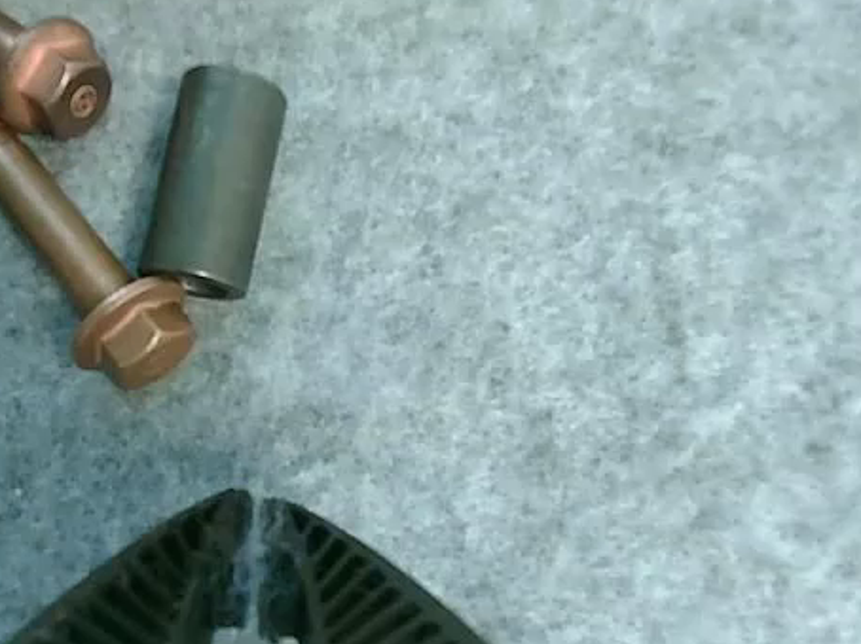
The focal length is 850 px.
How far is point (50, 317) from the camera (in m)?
0.143
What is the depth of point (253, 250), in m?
0.136
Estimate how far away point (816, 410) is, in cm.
13.5
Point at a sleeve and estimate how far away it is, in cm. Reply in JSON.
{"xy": [215, 178], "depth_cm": 13.2}
